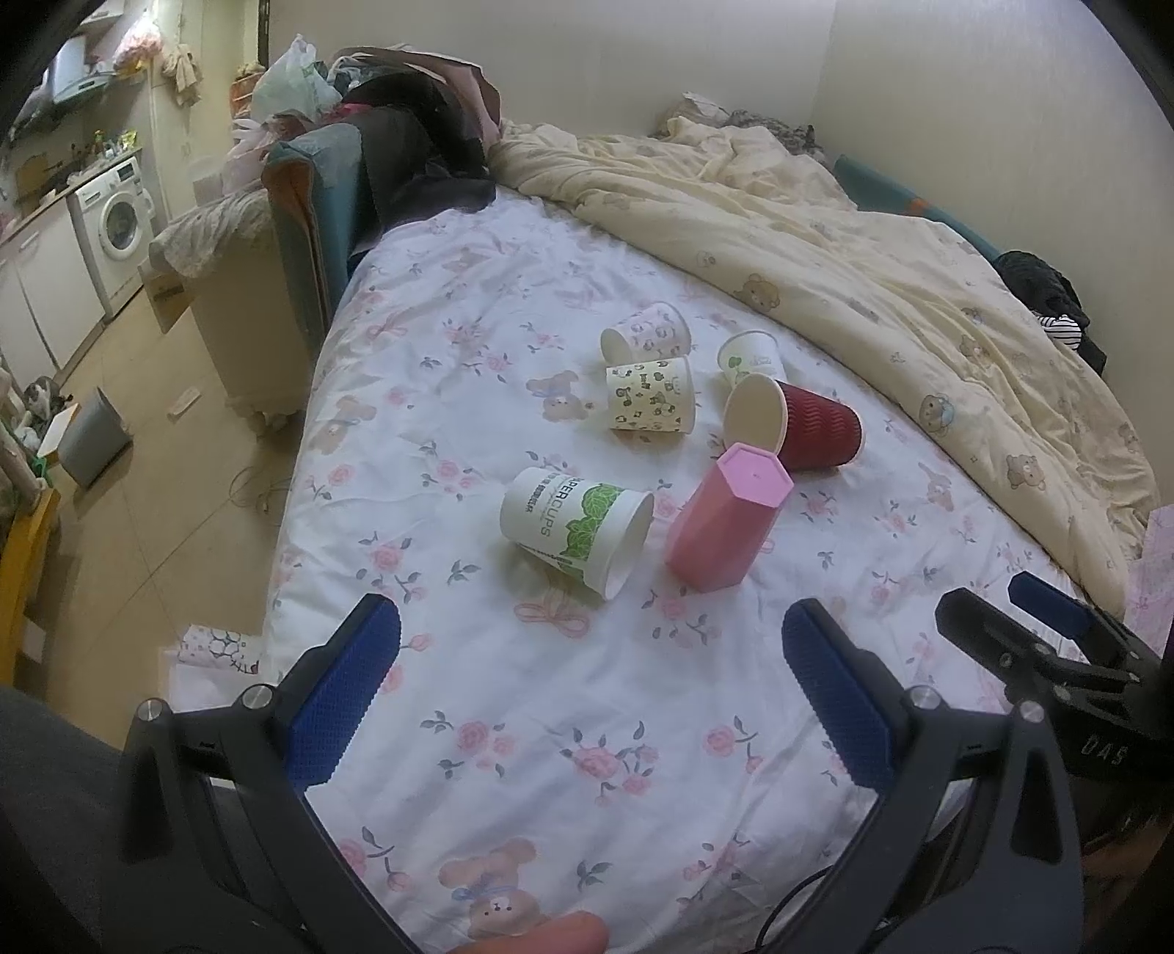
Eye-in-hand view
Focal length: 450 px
Grasp planning: width of the pink hexagonal cup at (x=719, y=531)? I need it in centimetres.
=> 5.4
Quick one: depth of the flowered bed sheet at (x=633, y=759)? I need it in centimetres.
=> 21.8
From this vantage point, how far off is the pink hexagonal cup at (x=719, y=531)? I need it in centimetres.
=> 26.9
